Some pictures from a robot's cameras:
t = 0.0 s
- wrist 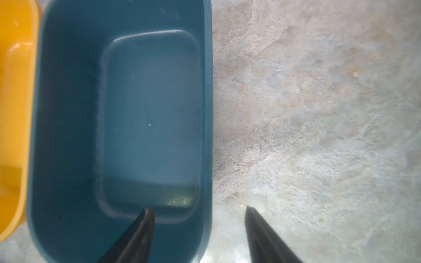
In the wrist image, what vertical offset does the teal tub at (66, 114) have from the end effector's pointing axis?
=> 3.3 cm up
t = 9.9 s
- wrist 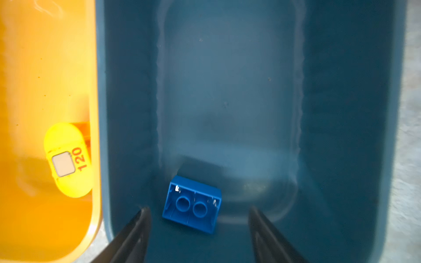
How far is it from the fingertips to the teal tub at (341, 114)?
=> 11.9 cm
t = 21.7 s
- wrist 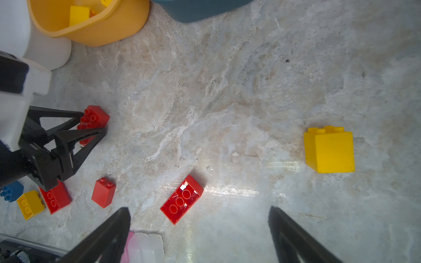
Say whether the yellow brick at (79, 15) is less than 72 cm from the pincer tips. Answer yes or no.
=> yes
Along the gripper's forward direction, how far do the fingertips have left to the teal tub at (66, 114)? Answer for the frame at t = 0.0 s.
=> 8.5 cm
